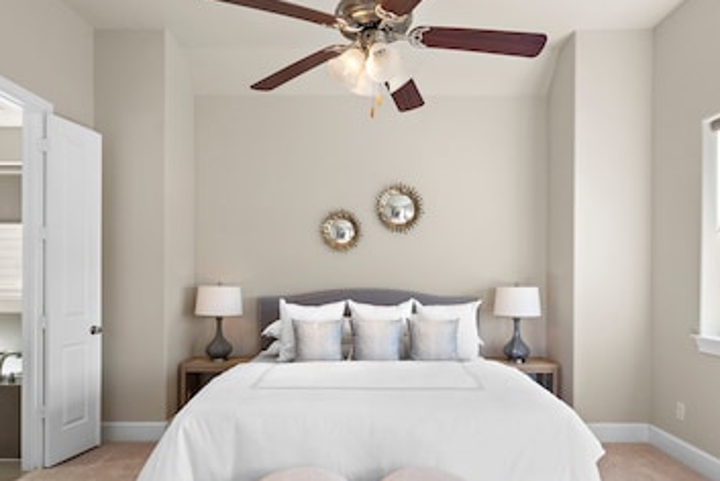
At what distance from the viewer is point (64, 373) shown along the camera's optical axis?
3410 millimetres

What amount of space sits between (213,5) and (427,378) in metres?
2.92

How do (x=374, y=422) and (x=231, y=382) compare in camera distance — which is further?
(x=231, y=382)

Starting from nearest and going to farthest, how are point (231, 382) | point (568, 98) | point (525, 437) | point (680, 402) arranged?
point (525, 437)
point (231, 382)
point (680, 402)
point (568, 98)

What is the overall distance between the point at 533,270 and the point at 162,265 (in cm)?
310

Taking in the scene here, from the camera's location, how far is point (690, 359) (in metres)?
3.29

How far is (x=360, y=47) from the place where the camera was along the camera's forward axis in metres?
2.21

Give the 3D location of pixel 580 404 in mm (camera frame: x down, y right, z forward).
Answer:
(1278, 1704, 3715)

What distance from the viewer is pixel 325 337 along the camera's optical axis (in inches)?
142

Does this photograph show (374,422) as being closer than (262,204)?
Yes

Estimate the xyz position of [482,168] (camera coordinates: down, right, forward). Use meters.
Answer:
(-0.61, 1.09, 4.47)

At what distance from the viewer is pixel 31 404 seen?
3.26m

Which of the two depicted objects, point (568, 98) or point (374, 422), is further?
point (568, 98)

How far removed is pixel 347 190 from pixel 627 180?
7.38 feet

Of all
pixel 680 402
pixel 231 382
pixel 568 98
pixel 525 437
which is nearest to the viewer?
pixel 525 437

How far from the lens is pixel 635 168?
12.6ft

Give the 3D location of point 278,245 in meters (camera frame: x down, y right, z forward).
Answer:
(0.07, -0.71, 4.47)

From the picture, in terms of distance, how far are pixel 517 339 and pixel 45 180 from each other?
3602 millimetres

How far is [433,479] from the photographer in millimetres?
1926

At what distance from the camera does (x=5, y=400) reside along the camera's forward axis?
3593mm

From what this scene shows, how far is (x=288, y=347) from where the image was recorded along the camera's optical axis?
3711 mm

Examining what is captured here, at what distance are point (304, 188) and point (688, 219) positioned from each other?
297 cm

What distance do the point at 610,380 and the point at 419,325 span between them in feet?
5.19
